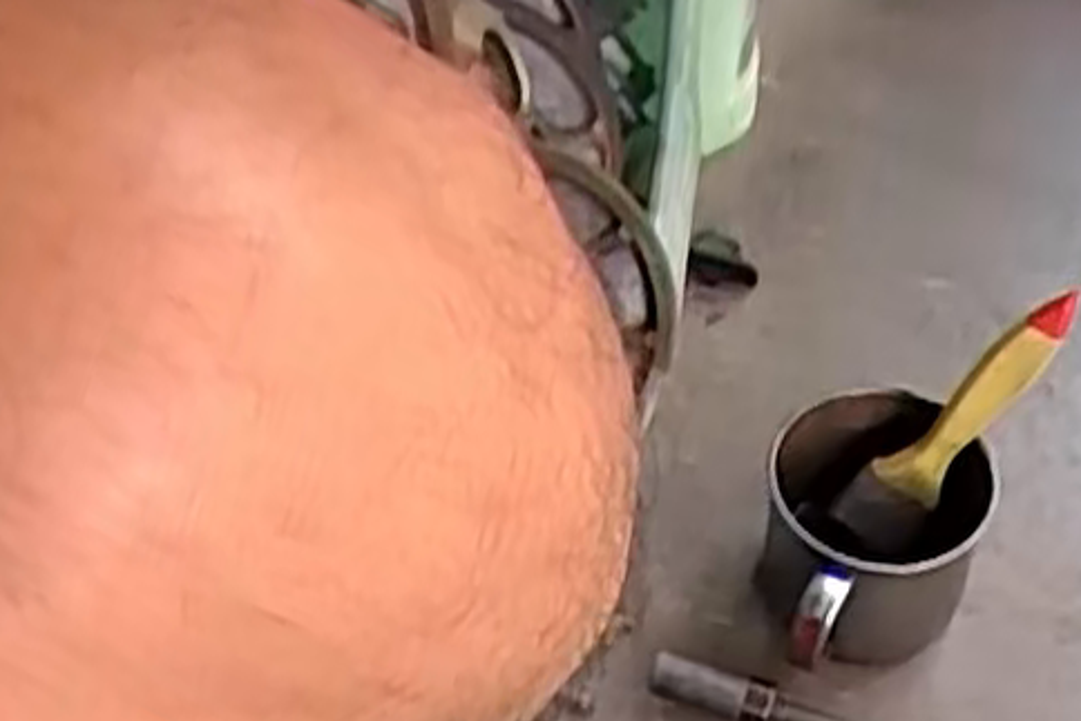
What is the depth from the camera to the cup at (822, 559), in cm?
62.5
